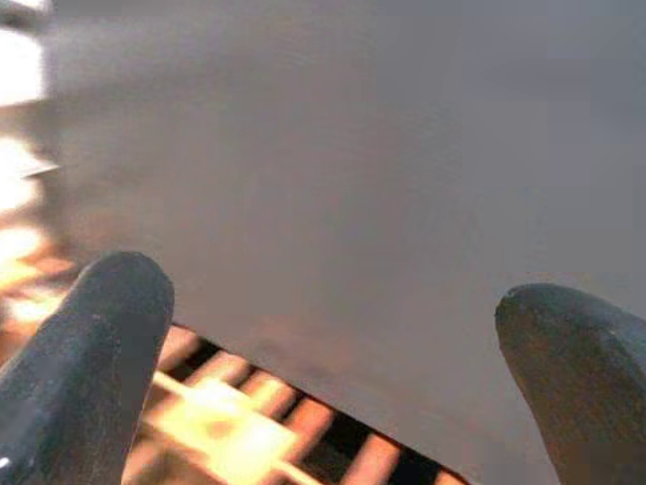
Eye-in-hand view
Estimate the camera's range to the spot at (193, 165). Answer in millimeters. 323 millimeters
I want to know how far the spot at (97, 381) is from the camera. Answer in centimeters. 6.6 centimeters
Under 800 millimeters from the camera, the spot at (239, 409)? yes
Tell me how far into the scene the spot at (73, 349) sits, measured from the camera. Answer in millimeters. 64 millimeters
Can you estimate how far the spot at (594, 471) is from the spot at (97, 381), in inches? 2.7 inches
